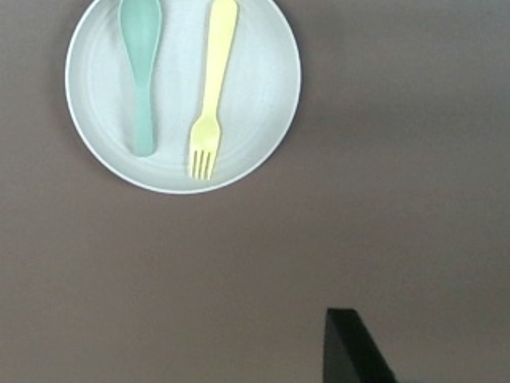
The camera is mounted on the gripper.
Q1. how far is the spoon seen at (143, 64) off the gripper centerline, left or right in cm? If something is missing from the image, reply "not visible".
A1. 2.4 cm to the left

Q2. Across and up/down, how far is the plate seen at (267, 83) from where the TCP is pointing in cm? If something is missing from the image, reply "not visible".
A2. 8.5 cm to the right / 5.2 cm up

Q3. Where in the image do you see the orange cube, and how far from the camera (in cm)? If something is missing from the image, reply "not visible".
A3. not visible

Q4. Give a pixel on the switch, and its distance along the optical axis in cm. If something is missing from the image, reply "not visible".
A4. not visible

